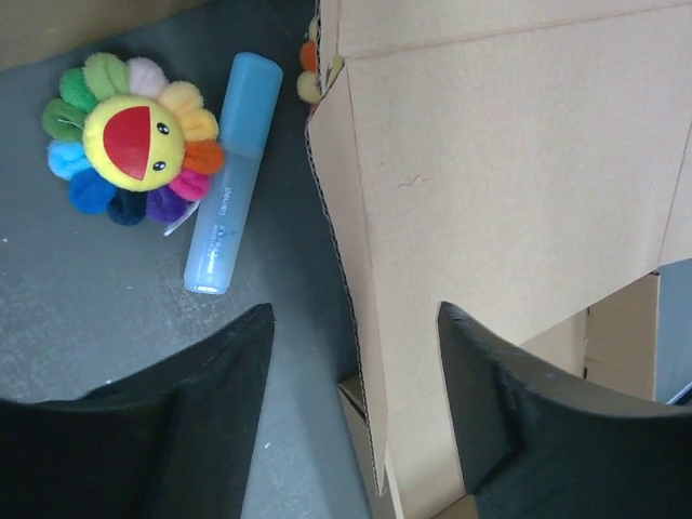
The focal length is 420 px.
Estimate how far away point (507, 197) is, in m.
0.214
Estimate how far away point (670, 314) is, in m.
0.492
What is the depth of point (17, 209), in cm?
17.9
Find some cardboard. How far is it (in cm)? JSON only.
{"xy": [498, 143], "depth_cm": 19.7}
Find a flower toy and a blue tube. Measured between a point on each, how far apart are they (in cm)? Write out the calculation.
Flower toy: pixel (135, 148), depth ≈ 17.7 cm
Blue tube: pixel (255, 78), depth ≈ 19.3 cm
Offset in the image plane ≈ 6.0 cm
Depth offset = 19.3 - 17.7 = 1.6 cm
Straight-line distance = √(offset in the image plane² + depth offset²) = √(6.0² + 1.6²) = 6.2 cm
